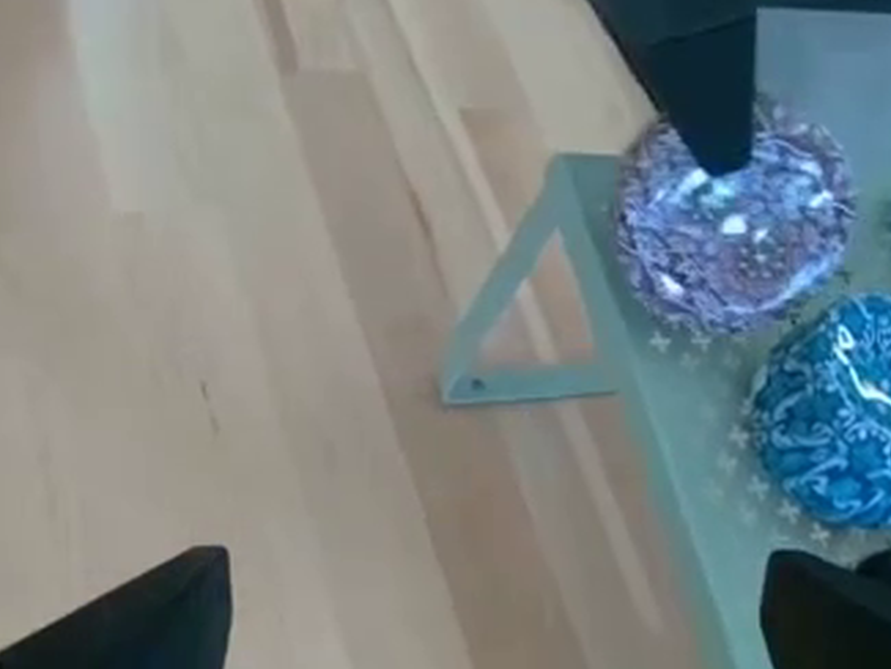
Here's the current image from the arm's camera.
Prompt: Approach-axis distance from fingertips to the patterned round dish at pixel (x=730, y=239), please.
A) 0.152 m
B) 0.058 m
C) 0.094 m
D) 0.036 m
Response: A) 0.152 m

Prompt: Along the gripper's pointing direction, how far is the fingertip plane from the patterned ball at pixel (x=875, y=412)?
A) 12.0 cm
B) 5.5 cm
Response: A) 12.0 cm

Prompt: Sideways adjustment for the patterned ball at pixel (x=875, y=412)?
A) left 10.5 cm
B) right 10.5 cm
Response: B) right 10.5 cm

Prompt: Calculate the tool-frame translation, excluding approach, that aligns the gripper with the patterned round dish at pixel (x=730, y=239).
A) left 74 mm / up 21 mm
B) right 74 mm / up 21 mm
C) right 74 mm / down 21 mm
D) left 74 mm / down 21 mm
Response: B) right 74 mm / up 21 mm

